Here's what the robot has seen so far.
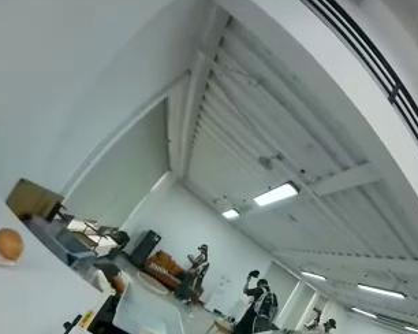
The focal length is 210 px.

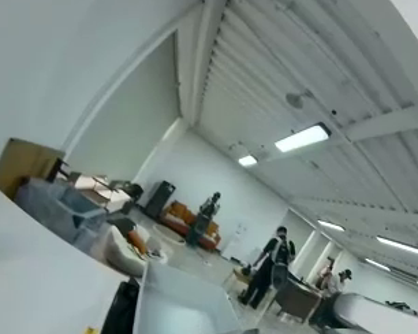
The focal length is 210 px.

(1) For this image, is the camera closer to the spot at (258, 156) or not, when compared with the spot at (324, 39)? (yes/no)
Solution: no
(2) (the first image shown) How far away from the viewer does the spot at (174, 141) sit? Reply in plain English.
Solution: Looks like 421 cm.
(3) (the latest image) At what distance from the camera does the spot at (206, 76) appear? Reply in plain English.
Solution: About 367 cm.
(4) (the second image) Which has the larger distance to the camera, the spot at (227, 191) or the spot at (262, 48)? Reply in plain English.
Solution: The spot at (227, 191).
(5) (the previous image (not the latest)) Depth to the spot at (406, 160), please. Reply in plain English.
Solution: About 116 cm.
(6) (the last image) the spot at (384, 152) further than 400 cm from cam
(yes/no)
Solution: no
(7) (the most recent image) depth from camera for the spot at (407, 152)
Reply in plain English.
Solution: Depth: 157 cm.
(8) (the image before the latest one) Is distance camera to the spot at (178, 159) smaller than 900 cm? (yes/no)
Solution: yes
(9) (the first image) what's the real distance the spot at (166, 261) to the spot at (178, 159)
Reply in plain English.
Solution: It's about 280 cm.
